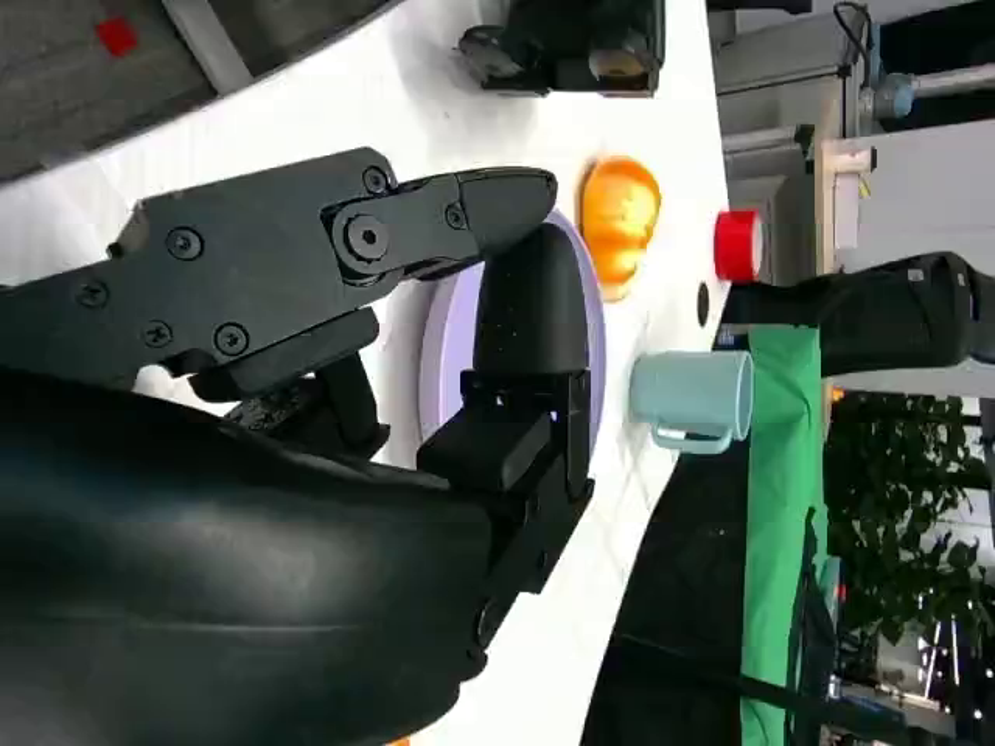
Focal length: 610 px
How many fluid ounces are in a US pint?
A US pint contains 16 US fluid ounces.
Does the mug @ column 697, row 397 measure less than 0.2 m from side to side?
yes
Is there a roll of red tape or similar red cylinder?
Yes, a red one
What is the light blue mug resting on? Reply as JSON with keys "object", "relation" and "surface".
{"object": "light blue mug", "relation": "on", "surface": "white table"}
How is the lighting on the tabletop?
Bright, nearly washed out
